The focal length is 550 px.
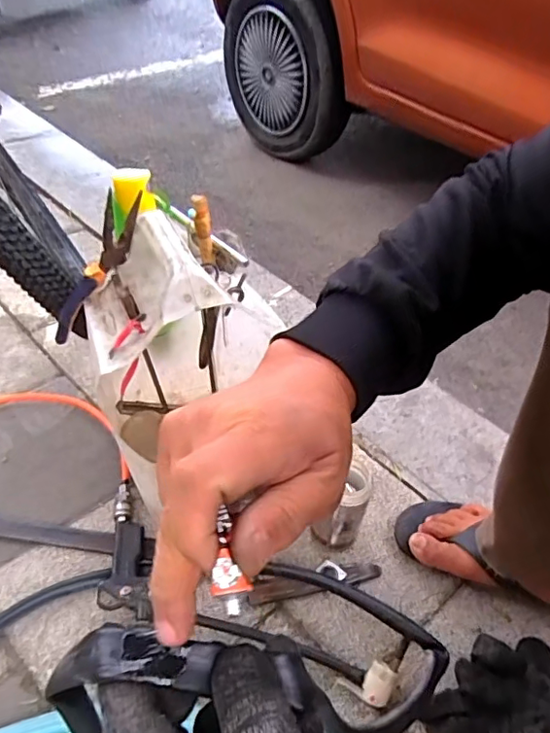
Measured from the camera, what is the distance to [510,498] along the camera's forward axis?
530mm

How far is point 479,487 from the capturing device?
2.497 feet

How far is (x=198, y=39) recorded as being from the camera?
2.546 metres

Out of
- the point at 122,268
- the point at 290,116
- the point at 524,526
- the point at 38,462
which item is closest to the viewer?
the point at 524,526

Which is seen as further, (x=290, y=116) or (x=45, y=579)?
(x=290, y=116)

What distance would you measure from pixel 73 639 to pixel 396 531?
1.306 feet

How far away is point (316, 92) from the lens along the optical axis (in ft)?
5.377

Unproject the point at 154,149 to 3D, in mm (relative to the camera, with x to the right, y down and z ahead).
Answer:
(-381, -675, 1857)

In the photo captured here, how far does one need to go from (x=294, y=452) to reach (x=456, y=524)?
1.596ft

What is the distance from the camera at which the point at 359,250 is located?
4.883ft

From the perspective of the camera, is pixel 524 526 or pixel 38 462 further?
pixel 38 462

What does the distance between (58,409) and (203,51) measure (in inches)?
84.28

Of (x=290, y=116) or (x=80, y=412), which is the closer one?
(x=80, y=412)

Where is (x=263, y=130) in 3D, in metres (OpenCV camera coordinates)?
(-0.032, -0.719, 1.822)

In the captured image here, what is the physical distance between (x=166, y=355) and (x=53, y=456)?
20.9cm

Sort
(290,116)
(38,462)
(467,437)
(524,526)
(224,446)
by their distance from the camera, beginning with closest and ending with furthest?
(224,446) < (524,526) < (38,462) < (467,437) < (290,116)

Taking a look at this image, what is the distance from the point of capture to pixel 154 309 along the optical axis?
0.563 meters

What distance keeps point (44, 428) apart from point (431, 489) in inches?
21.78

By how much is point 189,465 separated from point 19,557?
0.528m

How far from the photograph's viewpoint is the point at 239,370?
0.746 m

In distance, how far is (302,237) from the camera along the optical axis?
153.4 cm

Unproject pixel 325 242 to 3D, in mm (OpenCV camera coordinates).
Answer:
(136, -316, 1520)

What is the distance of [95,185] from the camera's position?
1.325 m
